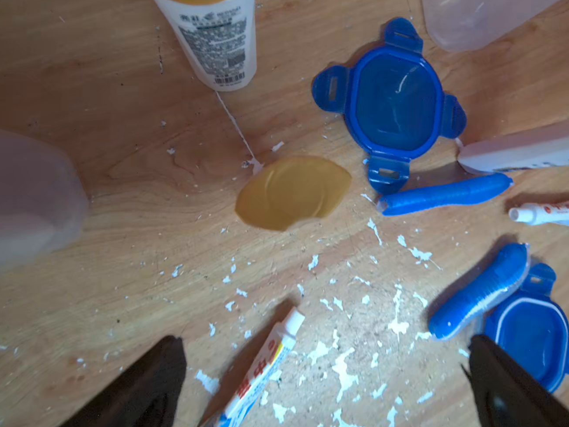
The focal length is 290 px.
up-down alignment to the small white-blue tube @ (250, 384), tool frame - Down: 101 mm
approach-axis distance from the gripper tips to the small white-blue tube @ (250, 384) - 49 mm
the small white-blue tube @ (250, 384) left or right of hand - Left
